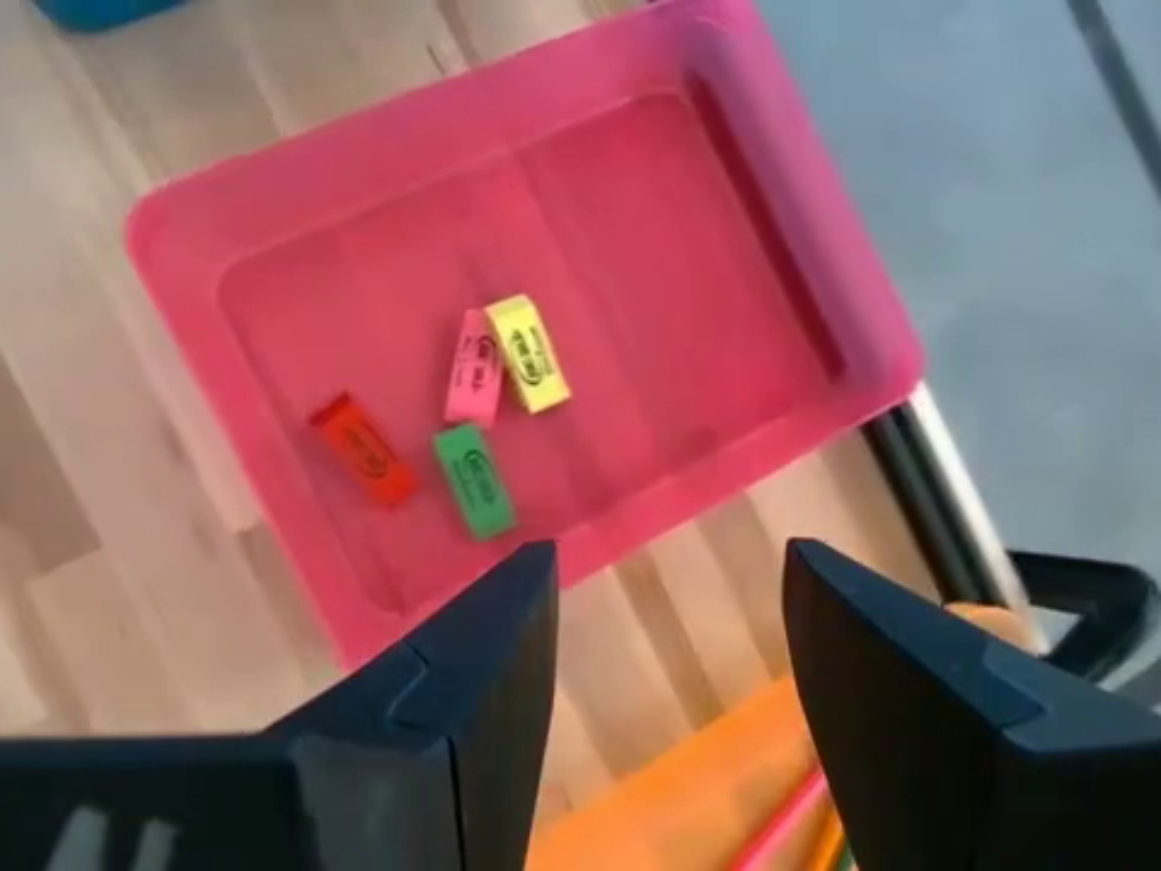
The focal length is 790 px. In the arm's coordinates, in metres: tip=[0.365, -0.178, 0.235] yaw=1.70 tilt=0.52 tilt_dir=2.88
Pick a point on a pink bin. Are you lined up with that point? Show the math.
Pink bin: pixel (789, 197)
Going straight down, the gripper lands at: (516, 545)
Error right in the picture ≈ 0.116 m
Error up in the picture ≈ 0.154 m
Picture right, in the arm's axes = (cos(yaw), sin(yaw)) = (cos(1.70), sin(1.70)) = (-0.129, 0.992)
Picture up, in the arm's axes = (-sin(yaw), cos(yaw)) = (-0.992, -0.129)
Move = error right · picture right + error up · picture up = 0.116 · (-0.129, 0.992) + 0.154 · (-0.992, -0.129) = (-0.168, 0.095) m
Goal = tip + move = (0.365, -0.178) + (-0.168, 0.095) = (0.197, -0.083) m
Distance to move = √((-0.168)² + 0.095²) = 0.193 m
Lined up (within 0.02 m)? 0.193 ≥ 0.02, so no
